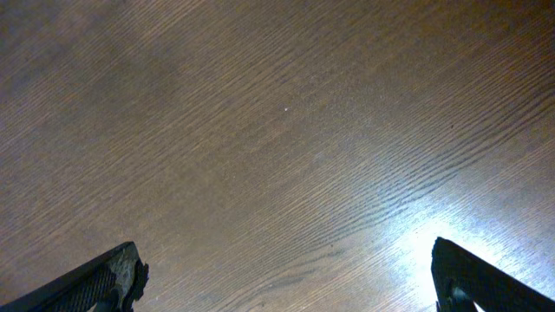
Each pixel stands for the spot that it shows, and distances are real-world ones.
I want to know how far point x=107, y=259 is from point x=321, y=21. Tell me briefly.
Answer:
Roughly 10in.
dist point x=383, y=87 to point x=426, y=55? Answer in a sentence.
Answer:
My estimate is 2in.
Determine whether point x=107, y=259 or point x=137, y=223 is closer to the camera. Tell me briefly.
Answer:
Should be point x=107, y=259.
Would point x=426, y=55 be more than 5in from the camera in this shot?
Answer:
Yes.
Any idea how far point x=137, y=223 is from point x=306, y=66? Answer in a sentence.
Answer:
I'd say 9in.
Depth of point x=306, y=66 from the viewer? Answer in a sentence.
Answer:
It's about 10in away.
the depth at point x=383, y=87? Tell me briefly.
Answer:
About 10in.
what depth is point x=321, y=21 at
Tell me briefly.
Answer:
10in from the camera.
